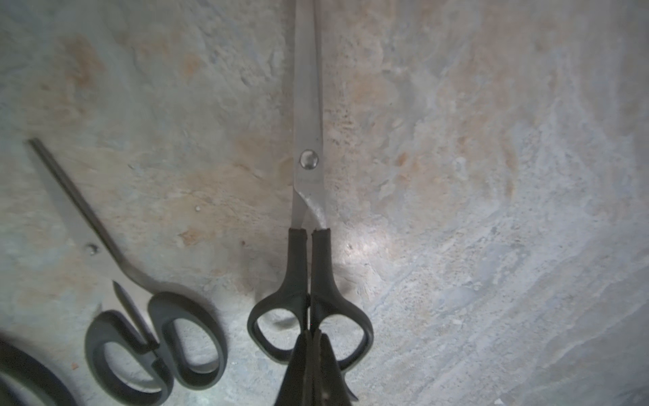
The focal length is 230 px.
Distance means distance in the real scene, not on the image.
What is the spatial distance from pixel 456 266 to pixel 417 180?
47 mm

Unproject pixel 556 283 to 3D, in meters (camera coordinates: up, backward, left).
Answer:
(-0.036, -0.116, -0.122)

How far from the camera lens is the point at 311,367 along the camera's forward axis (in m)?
0.071

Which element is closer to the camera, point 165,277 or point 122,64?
point 122,64

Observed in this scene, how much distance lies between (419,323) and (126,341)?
135 millimetres

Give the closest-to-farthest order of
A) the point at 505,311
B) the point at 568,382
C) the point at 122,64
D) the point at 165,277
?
the point at 122,64 → the point at 165,277 → the point at 505,311 → the point at 568,382

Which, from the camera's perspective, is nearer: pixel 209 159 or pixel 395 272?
pixel 209 159

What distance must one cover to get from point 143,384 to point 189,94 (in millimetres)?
128

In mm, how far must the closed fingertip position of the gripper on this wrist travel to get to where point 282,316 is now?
20

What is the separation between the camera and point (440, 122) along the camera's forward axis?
0.279 ft

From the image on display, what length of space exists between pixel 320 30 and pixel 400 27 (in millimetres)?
27

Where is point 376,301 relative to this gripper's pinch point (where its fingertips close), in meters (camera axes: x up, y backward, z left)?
(0.008, -0.013, -0.027)

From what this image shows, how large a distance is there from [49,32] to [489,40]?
5.42 inches

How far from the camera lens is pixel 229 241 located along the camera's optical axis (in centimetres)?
9.1

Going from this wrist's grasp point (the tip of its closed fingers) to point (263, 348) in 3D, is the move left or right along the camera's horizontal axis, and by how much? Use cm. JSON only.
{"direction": "left", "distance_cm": 2.4}

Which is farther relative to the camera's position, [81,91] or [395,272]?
[395,272]

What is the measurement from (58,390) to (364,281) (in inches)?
5.77

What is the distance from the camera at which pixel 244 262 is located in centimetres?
9.5

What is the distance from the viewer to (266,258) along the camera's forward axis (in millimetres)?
95

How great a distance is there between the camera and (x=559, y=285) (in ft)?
0.384

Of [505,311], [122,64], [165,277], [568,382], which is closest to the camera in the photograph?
[122,64]

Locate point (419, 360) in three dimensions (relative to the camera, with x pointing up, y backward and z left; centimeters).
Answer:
(-7.8, -12.4, -5.5)

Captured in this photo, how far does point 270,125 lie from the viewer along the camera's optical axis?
0.262ft

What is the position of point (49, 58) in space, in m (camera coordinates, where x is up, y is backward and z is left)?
(0.042, -0.068, 0.081)

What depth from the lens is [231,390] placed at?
116 mm

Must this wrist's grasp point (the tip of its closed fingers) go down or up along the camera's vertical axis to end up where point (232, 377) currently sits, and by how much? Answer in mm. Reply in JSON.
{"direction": "down", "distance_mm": 29}

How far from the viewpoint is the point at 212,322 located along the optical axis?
10.1 centimetres
